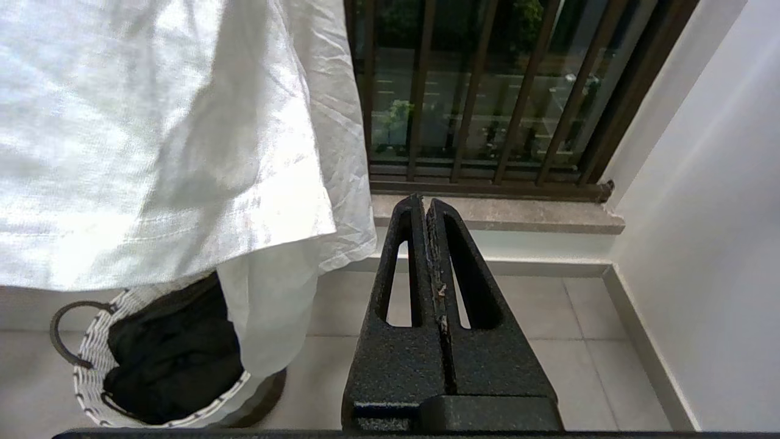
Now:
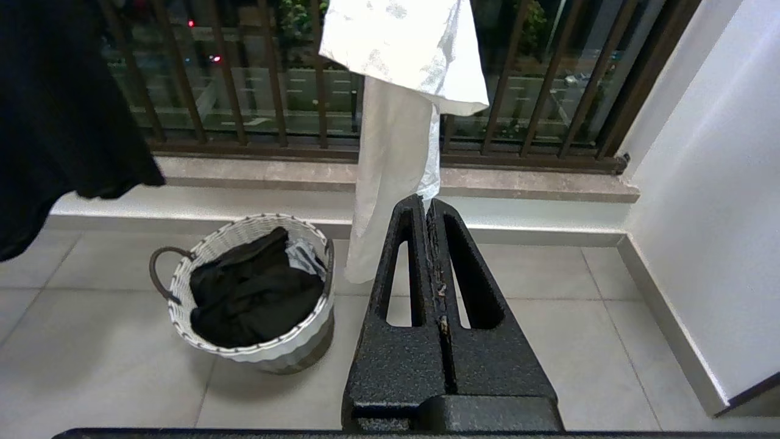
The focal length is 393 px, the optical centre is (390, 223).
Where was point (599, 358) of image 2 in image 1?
[578, 409]
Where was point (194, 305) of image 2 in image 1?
[112, 365]
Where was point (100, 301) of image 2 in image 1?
[29, 345]
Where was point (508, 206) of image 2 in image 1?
[482, 236]
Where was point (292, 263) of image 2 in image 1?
[231, 315]
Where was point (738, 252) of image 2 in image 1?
[731, 301]
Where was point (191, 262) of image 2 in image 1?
[111, 315]
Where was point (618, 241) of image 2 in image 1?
[603, 271]
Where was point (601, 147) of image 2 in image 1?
[583, 171]
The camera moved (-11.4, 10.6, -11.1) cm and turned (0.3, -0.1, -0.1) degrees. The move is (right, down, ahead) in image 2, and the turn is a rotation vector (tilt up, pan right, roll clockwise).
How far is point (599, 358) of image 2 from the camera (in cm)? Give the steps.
In image 1: (578, 409)
Lens distortion: small
Corrected for the turn = (578, 409) rotated by (-0.3, 0.1, 0.1) degrees = (579, 412)
Parallax in y = 412 - 358 = 54 px
Pixels from centre = 412 - 223 = 189 px
Depth = (focal length * move down - pixels from centre * move ahead) / parallax = (393 * 10.6 - 189 * (-11.1)) / 54 = (4165.8 - (-2097.9)) / 54 = 6263.7 / 54 = 116.0 cm
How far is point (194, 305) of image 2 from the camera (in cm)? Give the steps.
In image 1: (112, 365)
Lens distortion: small
Corrected for the turn = (112, 365) rotated by (-0.3, 0.1, 0.1) degrees = (112, 367)
Parallax in x = 112 - 194 = -82 px
Pixels from centre = 112 - 390 = -278 px
Depth = (focal length * move right - pixels from centre * move ahead) / parallax = (393 * (-11.4) - (-278) * (-11.1)) / (-82) = (-4480.2 - 3085.8) / (-82) = -7566 / (-82) = 92.3 cm
